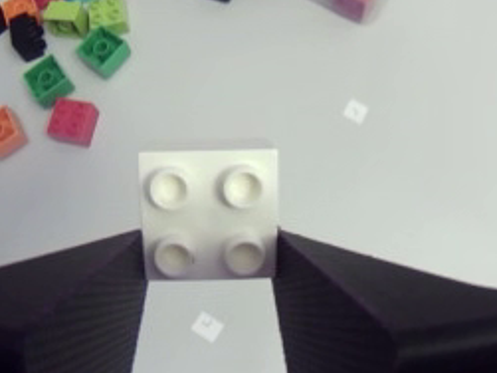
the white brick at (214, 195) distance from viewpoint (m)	0.096
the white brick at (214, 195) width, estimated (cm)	3.0
